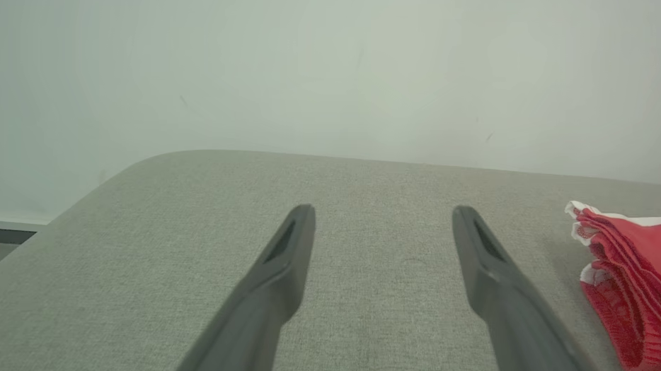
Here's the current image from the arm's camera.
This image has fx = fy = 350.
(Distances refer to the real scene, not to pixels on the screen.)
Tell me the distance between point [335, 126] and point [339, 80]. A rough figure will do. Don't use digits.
nine centimetres
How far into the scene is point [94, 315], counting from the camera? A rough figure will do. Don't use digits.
twenty-five centimetres
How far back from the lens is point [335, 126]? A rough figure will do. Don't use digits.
sixty-five centimetres
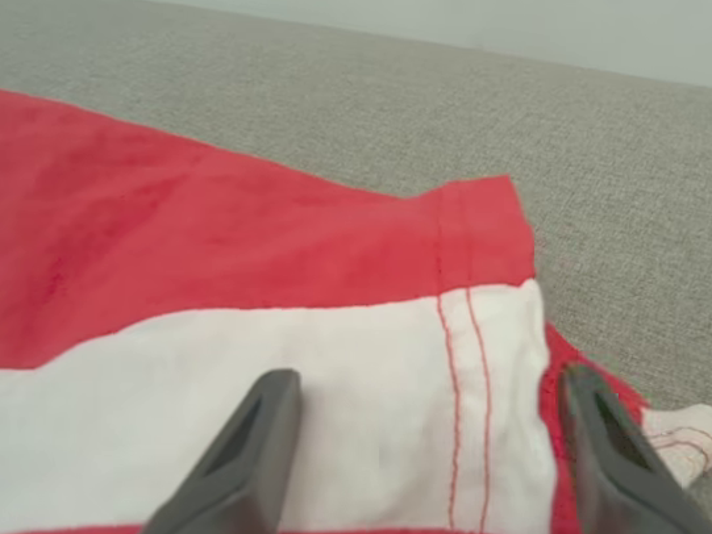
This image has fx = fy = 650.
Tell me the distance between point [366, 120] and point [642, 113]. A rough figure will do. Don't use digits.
twelve centimetres
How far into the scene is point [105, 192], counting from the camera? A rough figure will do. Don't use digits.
fifteen centimetres
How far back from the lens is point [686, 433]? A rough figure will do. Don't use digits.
thirteen centimetres
